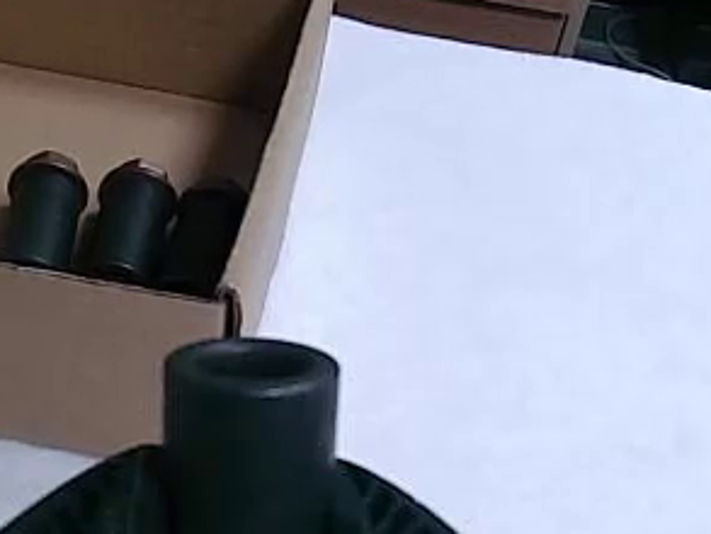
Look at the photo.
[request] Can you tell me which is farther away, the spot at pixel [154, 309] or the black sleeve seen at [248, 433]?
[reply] spot at pixel [154, 309]
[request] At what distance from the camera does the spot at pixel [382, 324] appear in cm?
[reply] 29.7
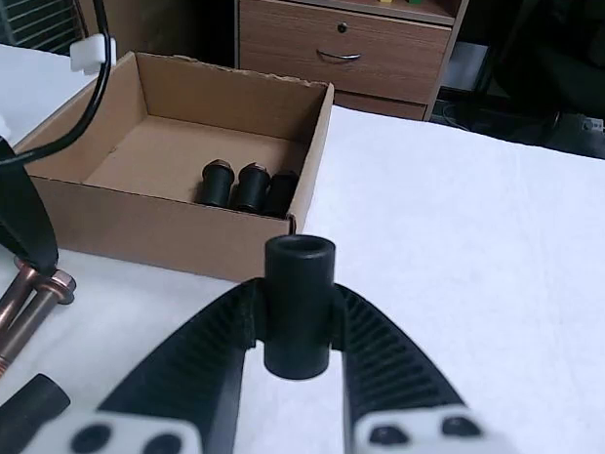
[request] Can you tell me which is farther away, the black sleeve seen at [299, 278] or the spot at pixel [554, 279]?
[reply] spot at pixel [554, 279]
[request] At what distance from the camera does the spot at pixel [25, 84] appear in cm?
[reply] 40.0
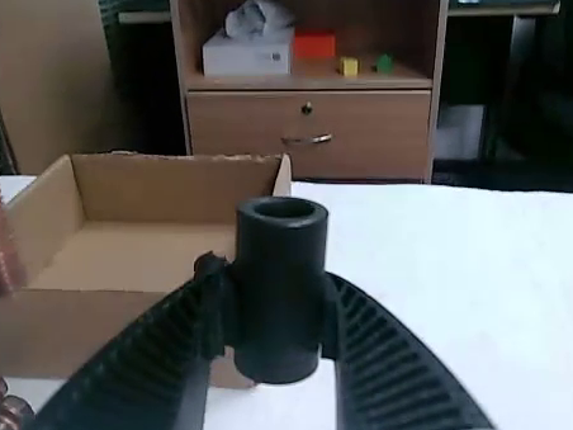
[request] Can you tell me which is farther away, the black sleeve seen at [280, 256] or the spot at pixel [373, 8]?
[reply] spot at pixel [373, 8]
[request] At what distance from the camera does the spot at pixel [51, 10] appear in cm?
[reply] 133.3
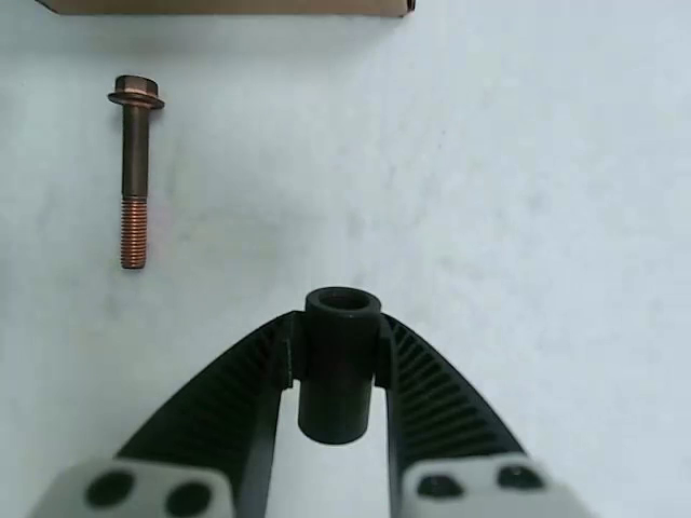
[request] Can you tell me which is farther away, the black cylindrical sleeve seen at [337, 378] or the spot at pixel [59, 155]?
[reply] spot at pixel [59, 155]
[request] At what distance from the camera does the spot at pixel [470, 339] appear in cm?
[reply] 18.8
